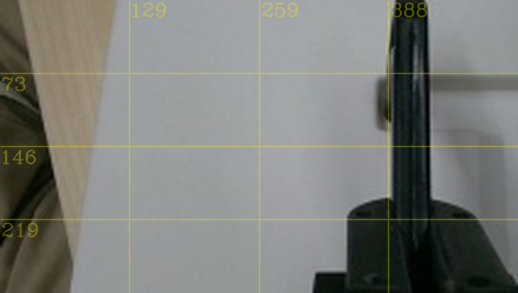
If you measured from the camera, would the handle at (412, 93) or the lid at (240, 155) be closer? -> The nearer one is the handle.
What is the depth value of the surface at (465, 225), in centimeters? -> 8.6 centimeters, roughly.
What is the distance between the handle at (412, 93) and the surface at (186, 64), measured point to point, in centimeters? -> Just about 7.9 centimeters.
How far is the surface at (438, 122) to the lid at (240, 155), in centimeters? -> 5.5 centimeters
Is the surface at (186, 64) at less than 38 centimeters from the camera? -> yes
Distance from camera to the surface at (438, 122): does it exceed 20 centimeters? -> no
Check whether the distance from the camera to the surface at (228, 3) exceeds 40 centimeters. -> no
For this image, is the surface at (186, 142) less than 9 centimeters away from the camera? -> no
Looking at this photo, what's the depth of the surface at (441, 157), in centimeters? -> Roughly 13.9 centimeters from the viewpoint.
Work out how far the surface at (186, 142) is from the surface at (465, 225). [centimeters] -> They're about 8.5 centimeters apart.
